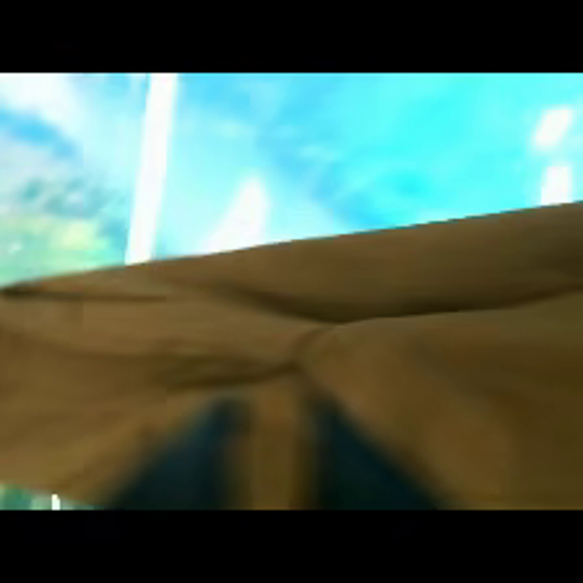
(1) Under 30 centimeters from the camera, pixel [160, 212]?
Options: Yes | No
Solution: No
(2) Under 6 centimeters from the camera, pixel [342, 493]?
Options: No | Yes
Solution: No
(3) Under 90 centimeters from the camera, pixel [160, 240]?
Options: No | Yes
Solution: Yes
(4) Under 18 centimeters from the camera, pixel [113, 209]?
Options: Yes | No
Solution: No
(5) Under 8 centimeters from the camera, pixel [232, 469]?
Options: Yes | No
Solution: No
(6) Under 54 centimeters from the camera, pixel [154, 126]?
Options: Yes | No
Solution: Yes
